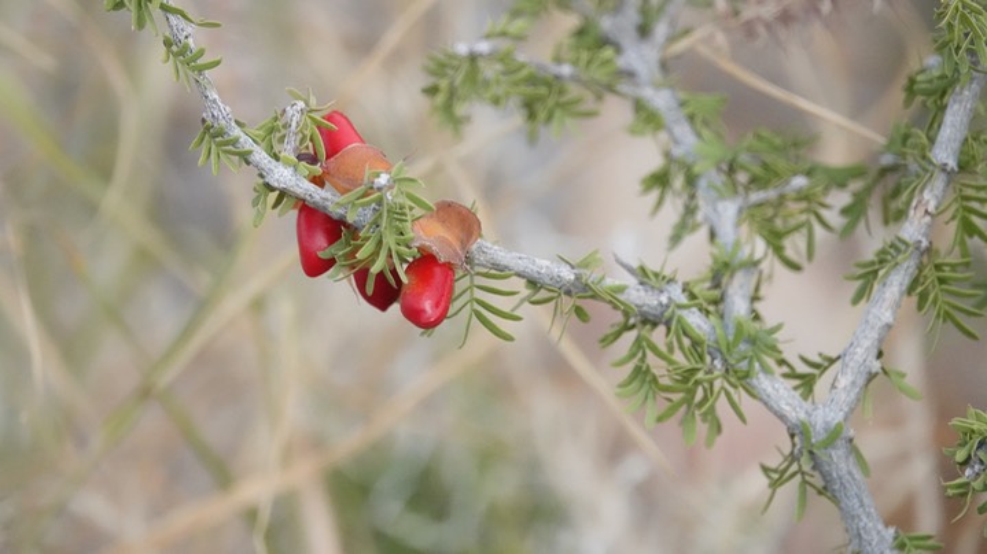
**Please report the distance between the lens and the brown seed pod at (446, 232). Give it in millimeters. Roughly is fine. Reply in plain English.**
Along the camera's viewing axis, the brown seed pod at (446, 232) is 233 millimetres out.

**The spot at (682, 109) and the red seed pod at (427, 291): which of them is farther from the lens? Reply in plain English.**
Of the two, the spot at (682, 109) and the red seed pod at (427, 291), the farther is the spot at (682, 109).

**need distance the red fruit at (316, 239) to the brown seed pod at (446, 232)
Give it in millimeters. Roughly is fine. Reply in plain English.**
The distance separating the red fruit at (316, 239) and the brown seed pod at (446, 232) is roughly 19 millimetres.

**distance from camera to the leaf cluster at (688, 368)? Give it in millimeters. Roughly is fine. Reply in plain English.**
Relative to the camera, the leaf cluster at (688, 368) sits at a depth of 258 millimetres.

